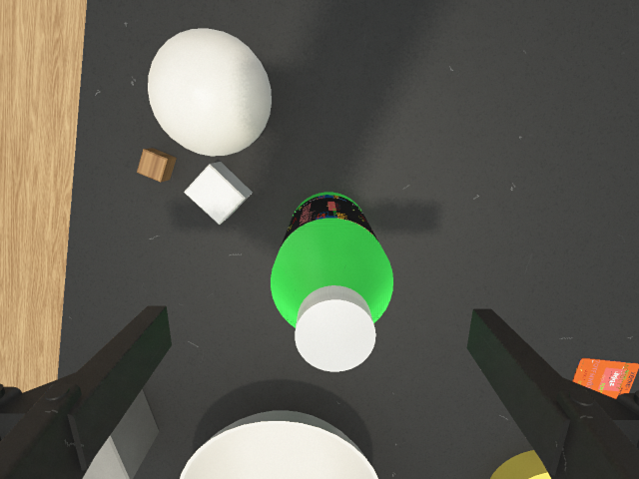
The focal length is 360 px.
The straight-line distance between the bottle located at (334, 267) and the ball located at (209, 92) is 4.7 inches.
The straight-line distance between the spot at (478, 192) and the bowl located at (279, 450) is 11.7 inches.
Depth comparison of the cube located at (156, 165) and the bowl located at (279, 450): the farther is the bowl.
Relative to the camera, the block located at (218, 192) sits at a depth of 9.8 inches.
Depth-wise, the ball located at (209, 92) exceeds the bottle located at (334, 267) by 1.6 inches.
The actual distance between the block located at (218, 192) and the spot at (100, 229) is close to 4.6 inches.
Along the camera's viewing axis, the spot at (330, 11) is 9.7 inches out.
